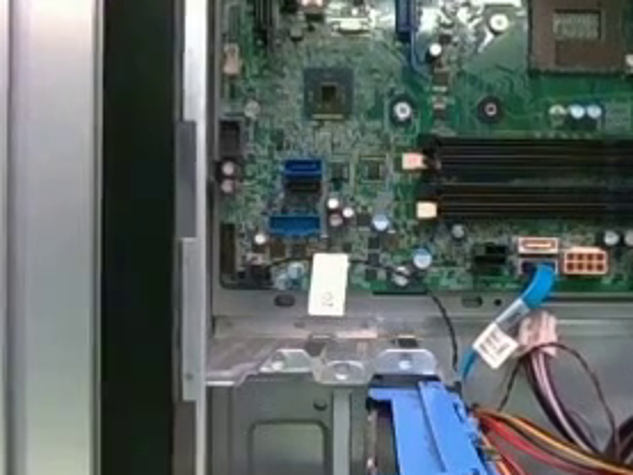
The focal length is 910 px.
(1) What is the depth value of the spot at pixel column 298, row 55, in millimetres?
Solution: approx. 400 mm
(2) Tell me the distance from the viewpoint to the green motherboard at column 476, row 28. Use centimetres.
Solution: approx. 39.6 cm
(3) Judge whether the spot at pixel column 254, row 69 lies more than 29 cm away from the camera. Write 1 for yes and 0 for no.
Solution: 1
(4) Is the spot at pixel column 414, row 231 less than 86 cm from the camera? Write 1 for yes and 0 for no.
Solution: 1
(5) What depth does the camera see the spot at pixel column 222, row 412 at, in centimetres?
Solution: approx. 41.4 cm
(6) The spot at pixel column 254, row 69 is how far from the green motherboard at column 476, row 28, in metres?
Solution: approx. 0.099 m
